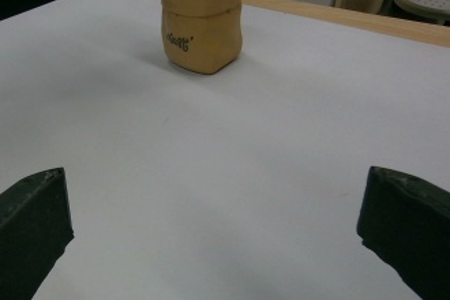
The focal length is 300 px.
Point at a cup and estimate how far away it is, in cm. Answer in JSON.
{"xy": [202, 32], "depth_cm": 26.9}
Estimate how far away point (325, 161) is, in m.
0.202
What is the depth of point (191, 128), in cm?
24.4
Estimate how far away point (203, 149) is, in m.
0.226
